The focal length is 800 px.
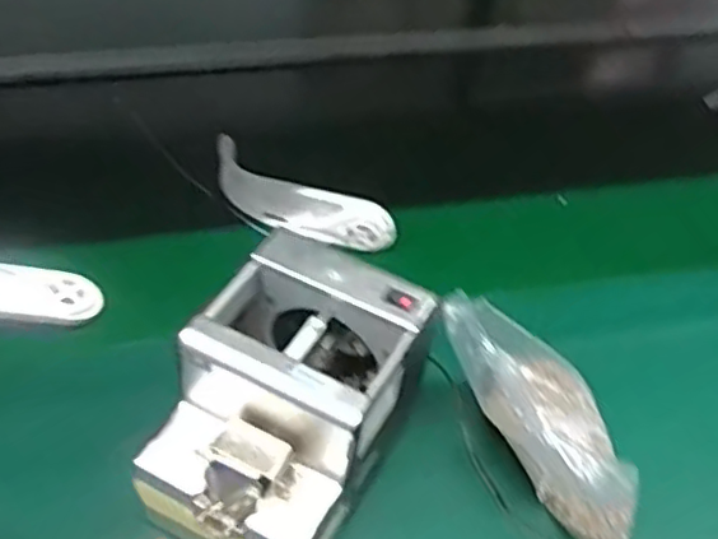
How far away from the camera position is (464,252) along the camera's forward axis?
76.5cm

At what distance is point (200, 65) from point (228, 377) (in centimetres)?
57.5

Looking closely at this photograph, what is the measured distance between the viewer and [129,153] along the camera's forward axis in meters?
1.613

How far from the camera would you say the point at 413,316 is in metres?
0.509

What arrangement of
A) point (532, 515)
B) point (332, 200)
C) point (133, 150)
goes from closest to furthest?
point (532, 515), point (332, 200), point (133, 150)

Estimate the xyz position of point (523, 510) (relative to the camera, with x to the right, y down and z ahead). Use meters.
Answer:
(0.121, 0.176, 0.574)

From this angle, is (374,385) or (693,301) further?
(693,301)

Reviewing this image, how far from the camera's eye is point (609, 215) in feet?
2.700

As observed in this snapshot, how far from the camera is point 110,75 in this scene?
37.77 inches

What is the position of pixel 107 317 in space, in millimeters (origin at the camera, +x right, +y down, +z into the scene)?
(-220, 43, 687)

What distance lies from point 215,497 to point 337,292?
152mm

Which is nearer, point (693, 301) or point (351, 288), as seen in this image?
point (351, 288)

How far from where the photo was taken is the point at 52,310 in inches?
25.66

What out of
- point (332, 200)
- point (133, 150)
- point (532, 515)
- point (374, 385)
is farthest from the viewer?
point (133, 150)

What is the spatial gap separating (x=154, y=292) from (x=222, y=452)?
259 mm

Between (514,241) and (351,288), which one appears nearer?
(351,288)

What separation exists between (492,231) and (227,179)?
0.874ft

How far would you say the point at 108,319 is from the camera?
0.685m

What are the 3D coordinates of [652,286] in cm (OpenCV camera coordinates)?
(27.4, 1.7, 75.7)

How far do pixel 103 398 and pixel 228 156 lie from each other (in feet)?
0.996

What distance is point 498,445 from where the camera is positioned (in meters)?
0.598

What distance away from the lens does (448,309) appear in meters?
0.569

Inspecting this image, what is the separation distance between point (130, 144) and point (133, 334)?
103.3cm
